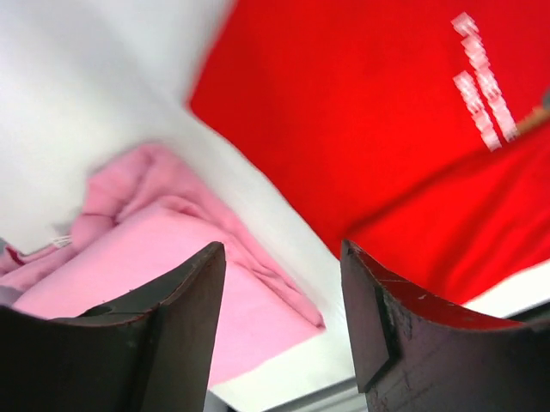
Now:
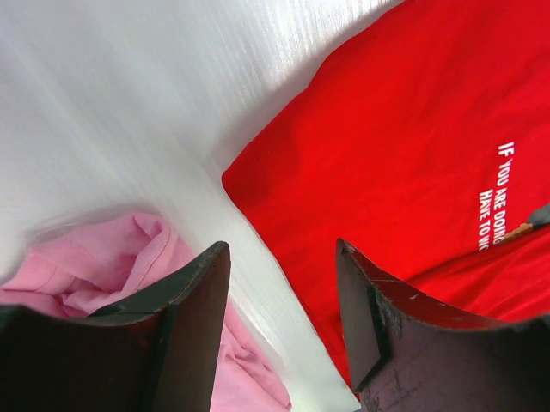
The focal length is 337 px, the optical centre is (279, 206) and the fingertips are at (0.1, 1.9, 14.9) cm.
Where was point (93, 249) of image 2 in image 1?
[123, 178]
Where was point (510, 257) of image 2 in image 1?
[531, 156]
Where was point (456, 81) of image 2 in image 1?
out of view
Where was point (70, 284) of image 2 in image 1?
[118, 206]
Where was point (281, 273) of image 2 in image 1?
[275, 190]
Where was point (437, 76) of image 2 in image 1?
out of view
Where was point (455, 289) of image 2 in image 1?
[475, 199]
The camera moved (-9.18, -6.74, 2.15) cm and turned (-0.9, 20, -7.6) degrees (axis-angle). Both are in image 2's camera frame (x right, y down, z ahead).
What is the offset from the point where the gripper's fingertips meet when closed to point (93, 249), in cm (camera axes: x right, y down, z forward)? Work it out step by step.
In image 1: (123, 178)
Lens distortion: small
With the camera's turn undone = (123, 178) rotated by (0.9, -20, 7.6) degrees = (-49, 129)
Parallax in x = -49 − 93 = -142 px
Pixels from centre = -49 − 279 = -328 px
Depth = (focal length × move right − pixels from centre × move ahead) / parallax = (337 × (-9.18) − (-328) × 2.15) / (-142) = (-3093.66 − (-705.2)) / (-142) = -2388.46 / (-142) = 16.8 cm
Right of the camera = (x − centre x) × depth / focal length = (93 − 279) × 16.8 / 337 = -9.3 cm
Down from the camera = (y − centre y) × depth / focal length = (249 − 206) × 16.8 / 337 = 2.1 cm
From the fingertips = (right, down, depth) − fingertips = (-9.3, 2.1, 16.8) − (0.1, 1.9, 14.9) = (-9.4, 0.2, 1.9) cm
Between the fingers? no
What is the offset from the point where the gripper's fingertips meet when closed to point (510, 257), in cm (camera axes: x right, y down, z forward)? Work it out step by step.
In image 1: (531, 156)
Lens distortion: small
With the camera's turn undone = (531, 156) rotated by (0.9, -20, 7.6) degrees = (385, 181)
Parallax in x = 385 − 510 = -125 px
Pixels from centre = 385 − 279 = 106 px
Depth = (focal length × move right − pixels from centre × move ahead) / parallax = (337 × (-9.18) − 106 × 2.15) / (-125) = (-3093.66 − 227.9) / (-125) = -3321.56 / (-125) = 26.6 cm
Right of the camera ≈ 18.5 cm
Down from the camera ≈ 4.1 cm
From the fingertips = (right, down, depth) − fingertips = (18.5, 4.1, 26.6) − (0.1, 1.9, 14.9) = (18.4, 2.2, 11.7) cm
Between the fingers? no
